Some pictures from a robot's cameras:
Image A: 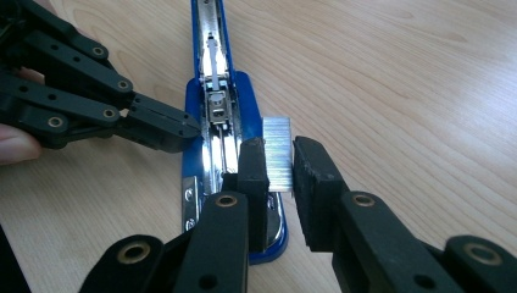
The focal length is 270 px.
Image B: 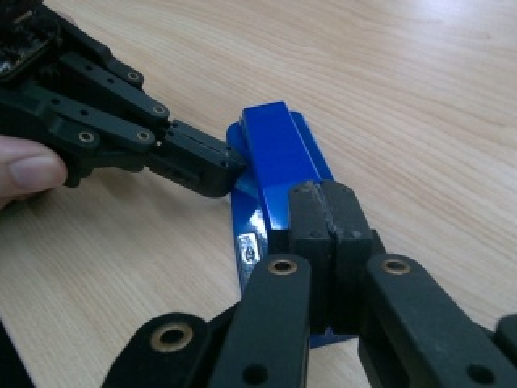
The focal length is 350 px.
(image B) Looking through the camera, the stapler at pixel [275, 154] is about 5.4 inches away.
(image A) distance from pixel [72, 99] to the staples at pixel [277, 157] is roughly 3.9 inches
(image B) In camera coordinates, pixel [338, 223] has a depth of 3.2 inches.
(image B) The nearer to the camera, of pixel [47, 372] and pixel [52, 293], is pixel [47, 372].
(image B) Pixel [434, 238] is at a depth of 6.3 inches.
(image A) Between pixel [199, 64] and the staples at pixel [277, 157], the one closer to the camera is the staples at pixel [277, 157].
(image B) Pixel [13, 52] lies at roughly 5.4 inches from the camera.
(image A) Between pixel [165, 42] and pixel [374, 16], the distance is 7.8 inches.
